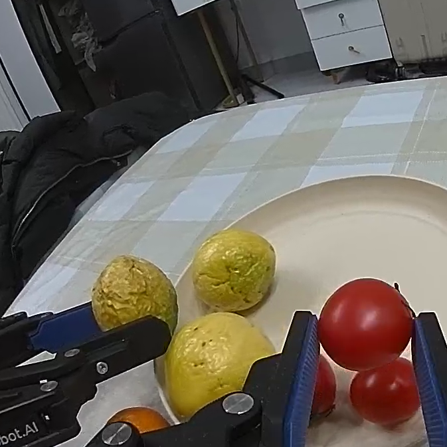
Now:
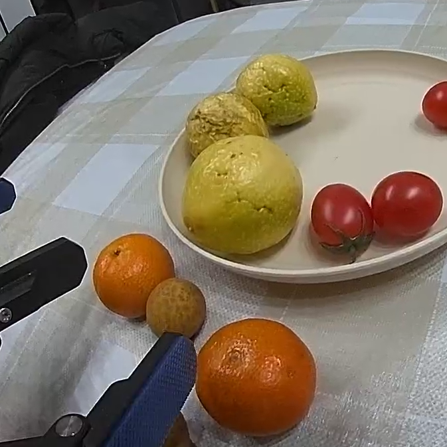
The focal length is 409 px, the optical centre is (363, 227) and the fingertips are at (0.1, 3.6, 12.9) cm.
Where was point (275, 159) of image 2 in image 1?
[246, 337]
